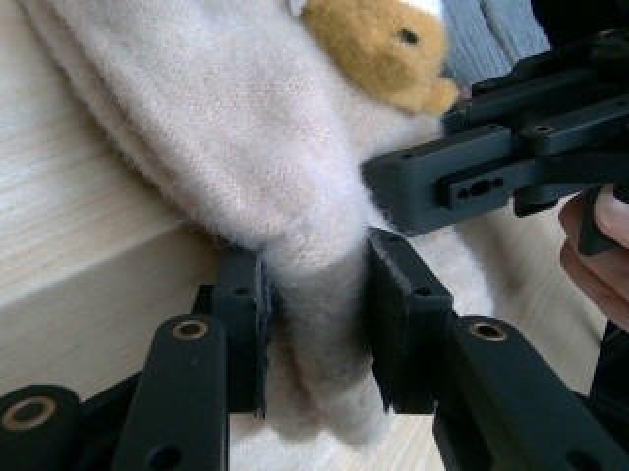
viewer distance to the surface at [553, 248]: 27 centimeters
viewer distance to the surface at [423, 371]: 8 centimeters
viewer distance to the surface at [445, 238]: 13 centimeters
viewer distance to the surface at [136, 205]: 10 centimeters
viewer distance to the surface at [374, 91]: 11 centimeters
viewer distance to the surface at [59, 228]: 9 centimeters
